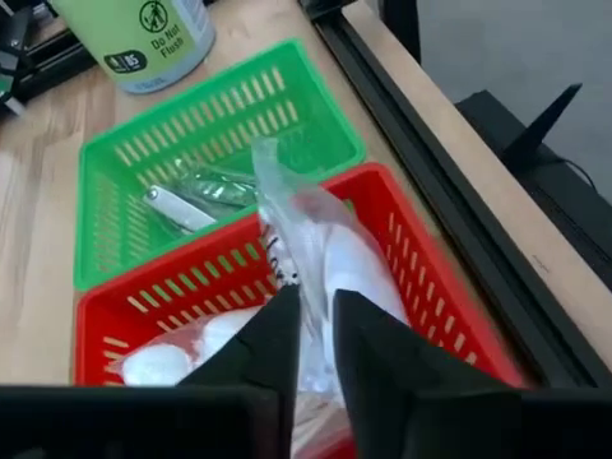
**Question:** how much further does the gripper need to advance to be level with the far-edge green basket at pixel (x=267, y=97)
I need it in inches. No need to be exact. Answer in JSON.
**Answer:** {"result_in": 7}

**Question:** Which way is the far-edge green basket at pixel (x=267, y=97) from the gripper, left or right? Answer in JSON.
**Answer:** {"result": "left"}

